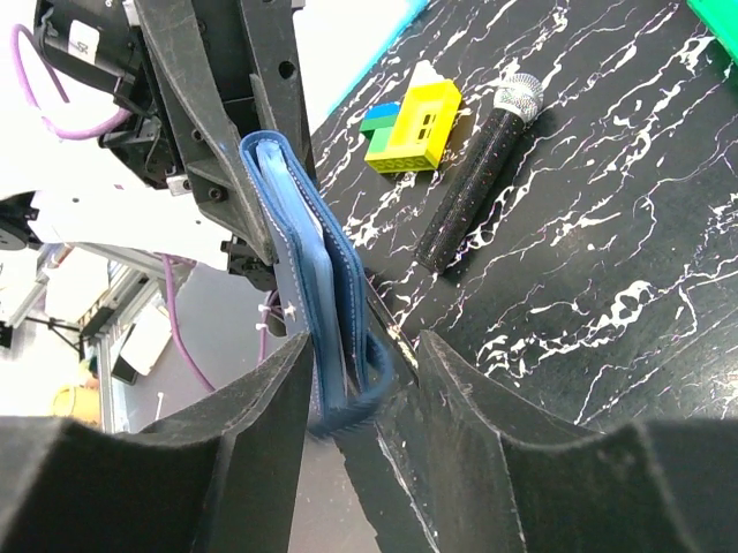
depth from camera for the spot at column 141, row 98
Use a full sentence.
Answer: The camera is separated from the spot at column 141, row 98 by 11.2 inches.
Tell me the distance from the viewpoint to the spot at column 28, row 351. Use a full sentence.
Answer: From where the picture was taken, the spot at column 28, row 351 is about 95.0 inches away.
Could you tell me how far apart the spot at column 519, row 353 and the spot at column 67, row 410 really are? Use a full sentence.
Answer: The spot at column 519, row 353 and the spot at column 67, row 410 sit about 97.5 inches from each other.
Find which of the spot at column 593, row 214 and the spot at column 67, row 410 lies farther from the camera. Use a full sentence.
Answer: In terms of distance to the camera, between the spot at column 593, row 214 and the spot at column 67, row 410 the larger belongs to the spot at column 67, row 410.
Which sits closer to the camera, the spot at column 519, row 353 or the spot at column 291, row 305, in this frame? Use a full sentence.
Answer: Checking the spot at column 519, row 353 against the spot at column 291, row 305, the one with less depth is the spot at column 291, row 305.
